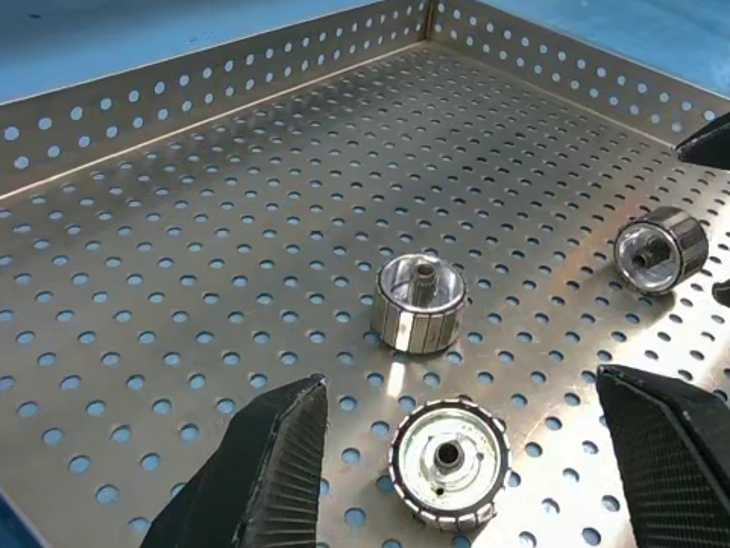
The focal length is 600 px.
What depth does the camera see pixel (633,149) at?
14.7 in
Along the viewing direction, how far away is pixel (434,477)?
6.8 in
What's the z-distance of pixel (225,451) from the camera?
3.0 in
Next: pixel (533,62) or pixel (694,67), which is closer to the camera?
pixel (533,62)
Which object has the greater depth, pixel (374,128) or pixel (229,495)?
pixel (374,128)
Please compute the straight-line distance between pixel (694,67) and pixel (374,128).
12.3 in
